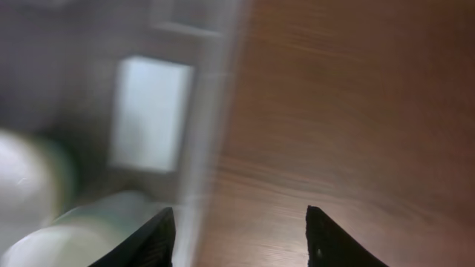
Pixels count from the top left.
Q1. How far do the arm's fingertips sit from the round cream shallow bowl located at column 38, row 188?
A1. 0.276 m from the fingertips.

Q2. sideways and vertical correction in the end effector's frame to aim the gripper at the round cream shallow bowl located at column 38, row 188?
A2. Move 0.218 m to the left and 0.094 m down.

